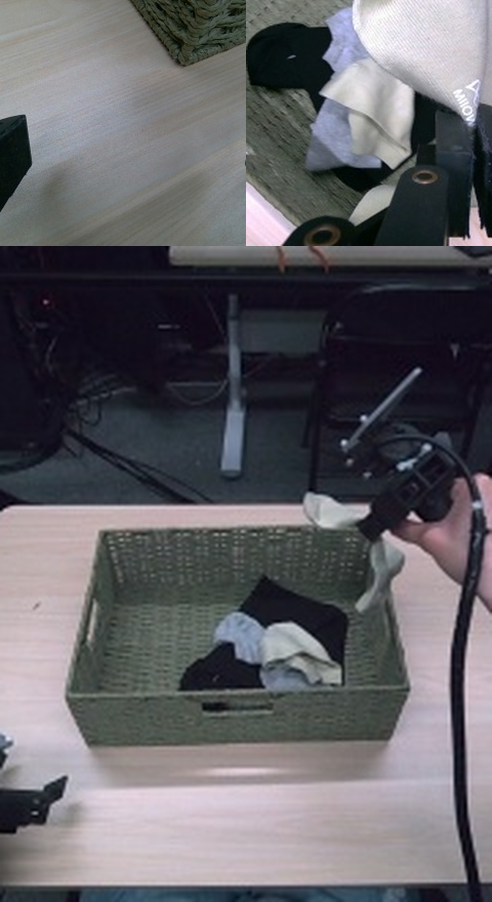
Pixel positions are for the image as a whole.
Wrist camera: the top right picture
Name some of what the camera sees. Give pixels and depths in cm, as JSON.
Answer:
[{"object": "cream sock", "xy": [437, 30], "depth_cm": 9.6}]

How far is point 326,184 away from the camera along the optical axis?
357mm

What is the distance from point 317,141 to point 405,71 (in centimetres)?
24.8

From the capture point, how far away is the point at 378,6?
9.7 centimetres

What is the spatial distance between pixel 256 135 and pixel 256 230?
0.106 meters

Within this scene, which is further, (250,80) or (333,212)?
(250,80)

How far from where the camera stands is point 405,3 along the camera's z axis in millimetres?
95

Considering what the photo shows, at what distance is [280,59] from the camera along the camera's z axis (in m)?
0.362

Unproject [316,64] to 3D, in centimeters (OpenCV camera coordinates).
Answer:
(-5.5, -6.4, 35.6)

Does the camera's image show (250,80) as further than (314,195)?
Yes

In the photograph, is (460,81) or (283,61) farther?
(283,61)

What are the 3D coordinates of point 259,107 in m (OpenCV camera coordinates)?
(-0.116, -0.018, 0.373)

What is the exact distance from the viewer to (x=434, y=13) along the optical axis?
9.4 centimetres

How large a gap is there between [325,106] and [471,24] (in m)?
0.261

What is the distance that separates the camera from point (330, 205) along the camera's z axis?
0.339 meters

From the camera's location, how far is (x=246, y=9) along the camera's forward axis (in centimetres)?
38.6

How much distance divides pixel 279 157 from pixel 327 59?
0.112 m

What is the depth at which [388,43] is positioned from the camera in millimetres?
100
